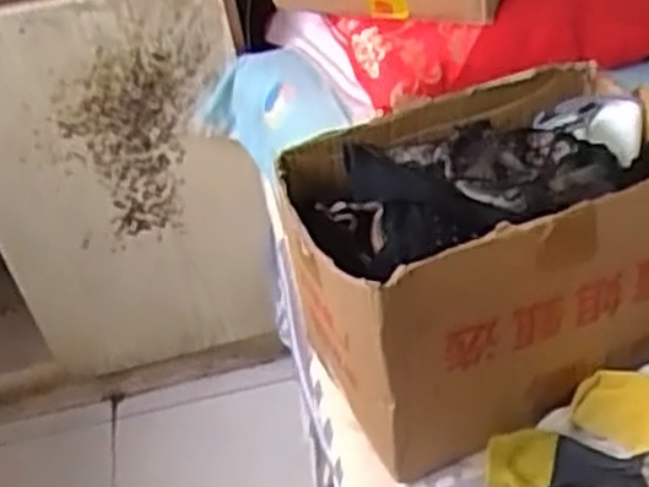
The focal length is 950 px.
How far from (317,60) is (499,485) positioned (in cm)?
56.0

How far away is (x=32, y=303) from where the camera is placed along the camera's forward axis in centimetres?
127.9

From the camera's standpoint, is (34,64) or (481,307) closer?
(481,307)

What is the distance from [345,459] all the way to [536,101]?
0.354 metres

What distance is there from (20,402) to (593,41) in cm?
95.6

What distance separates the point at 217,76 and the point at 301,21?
0.124 meters

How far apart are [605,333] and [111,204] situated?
2.293 ft

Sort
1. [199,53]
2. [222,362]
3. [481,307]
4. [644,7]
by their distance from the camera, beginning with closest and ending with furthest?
[481,307]
[644,7]
[199,53]
[222,362]

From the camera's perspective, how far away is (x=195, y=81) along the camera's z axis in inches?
44.69

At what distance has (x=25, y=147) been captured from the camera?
3.798 feet

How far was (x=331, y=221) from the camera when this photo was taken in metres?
0.730

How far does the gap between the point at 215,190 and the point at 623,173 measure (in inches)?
24.49

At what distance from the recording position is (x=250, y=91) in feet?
3.682

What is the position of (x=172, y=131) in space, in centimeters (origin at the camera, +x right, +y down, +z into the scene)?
(-18.3, -13.5, 116.3)

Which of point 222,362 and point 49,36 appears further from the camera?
point 222,362

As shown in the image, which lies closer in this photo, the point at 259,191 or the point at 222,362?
the point at 259,191

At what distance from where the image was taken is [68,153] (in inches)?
46.04

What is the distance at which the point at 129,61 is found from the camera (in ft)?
3.626

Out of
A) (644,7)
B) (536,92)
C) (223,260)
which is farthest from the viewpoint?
(223,260)

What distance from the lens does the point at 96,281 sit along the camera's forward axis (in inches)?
50.30

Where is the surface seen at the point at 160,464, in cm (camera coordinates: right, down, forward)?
(-23.9, 32.3, 141.5)

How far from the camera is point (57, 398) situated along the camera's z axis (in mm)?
1427

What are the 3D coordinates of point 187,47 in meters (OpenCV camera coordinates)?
(-0.157, -0.226, 1.104)
